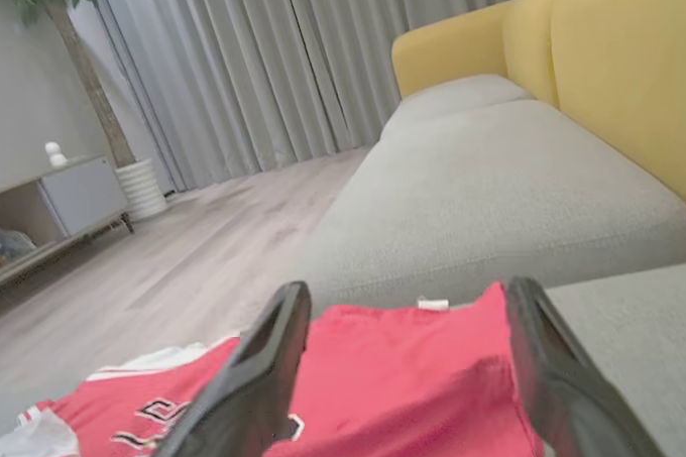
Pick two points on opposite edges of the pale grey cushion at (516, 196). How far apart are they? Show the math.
Real size ≈ 49.5 cm
Edge pixels: (313, 233), (645, 173)
Size in the image = √((645 - 313)² + (233 - 173)²) = 337 px
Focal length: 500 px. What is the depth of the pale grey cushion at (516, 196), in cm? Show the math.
Distance = focal length · real size / size in the image = 500 · 49.5 / 337 = 73.4 cm
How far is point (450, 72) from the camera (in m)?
2.735
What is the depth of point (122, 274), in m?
2.162
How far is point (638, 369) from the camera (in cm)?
28.0
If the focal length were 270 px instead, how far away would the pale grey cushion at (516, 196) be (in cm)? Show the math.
Distance = focal length · real size / size in the image = 270 · 49.5 / 337 = 39.7 cm
